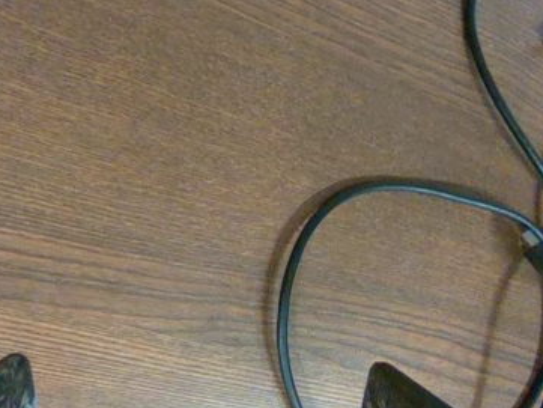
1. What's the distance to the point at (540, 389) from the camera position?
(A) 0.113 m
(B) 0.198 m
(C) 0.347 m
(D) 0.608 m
C
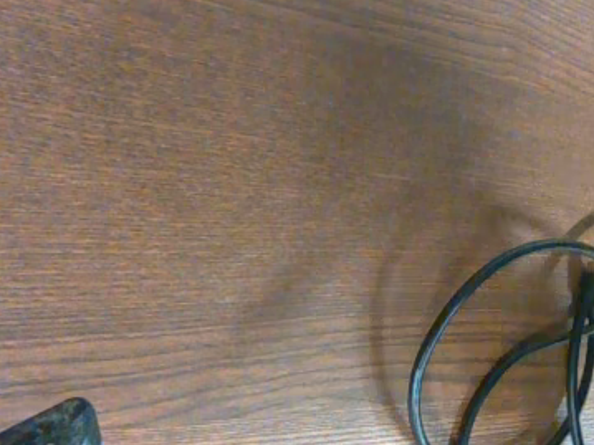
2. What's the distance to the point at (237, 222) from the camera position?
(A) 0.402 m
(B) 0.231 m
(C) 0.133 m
B
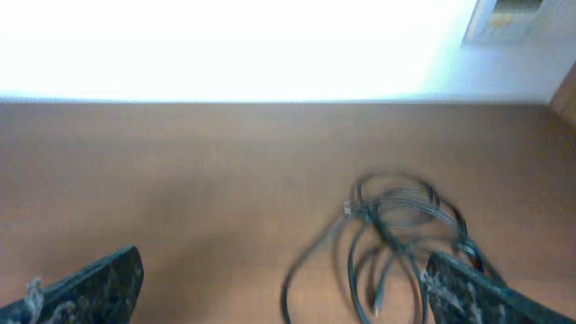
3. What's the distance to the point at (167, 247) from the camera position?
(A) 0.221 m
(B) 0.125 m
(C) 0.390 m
C
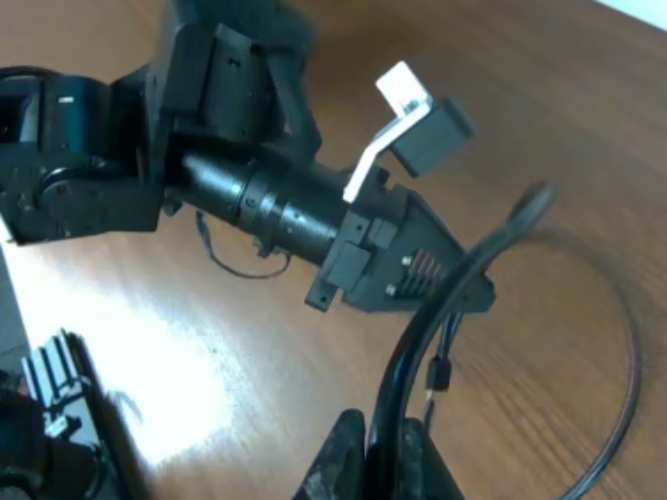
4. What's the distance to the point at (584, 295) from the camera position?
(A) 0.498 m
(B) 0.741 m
A
